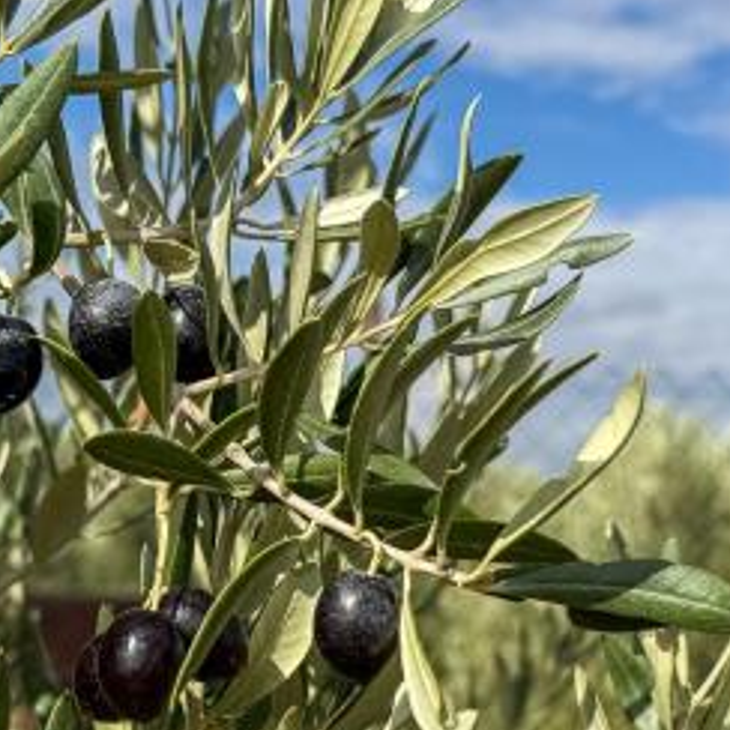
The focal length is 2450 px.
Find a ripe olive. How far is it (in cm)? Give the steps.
Location: (357, 623)
Edges: (351, 677), (360, 572)
Size in pixels = sqrt((360 - 351)^2 + (677 - 572)^2) = 105 px
Actual size: about 1.8 cm
Depth = focal length * actual size / size in pixels = 2450 * 1.8 / 105 = 42.0 cm
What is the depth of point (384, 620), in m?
0.425
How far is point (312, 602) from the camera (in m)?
0.433
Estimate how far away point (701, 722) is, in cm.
55.4
